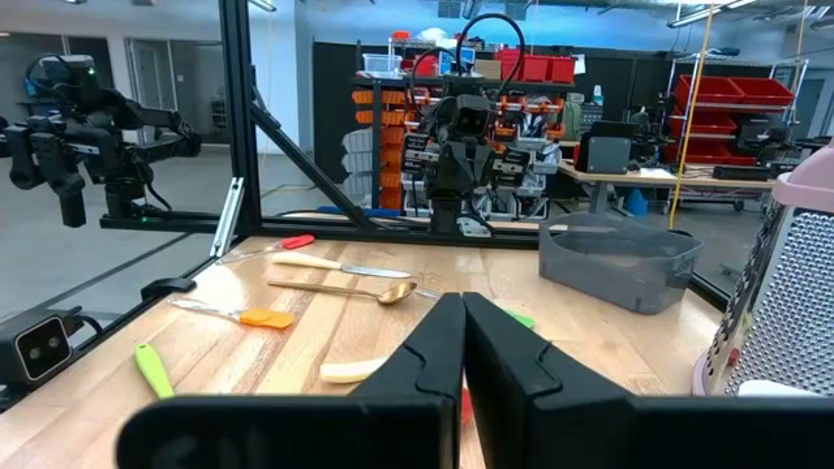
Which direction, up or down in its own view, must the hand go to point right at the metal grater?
It's down.

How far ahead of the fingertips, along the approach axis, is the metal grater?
0.167 m or so.

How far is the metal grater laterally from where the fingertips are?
Roughly 0.247 m right for the metal grater.

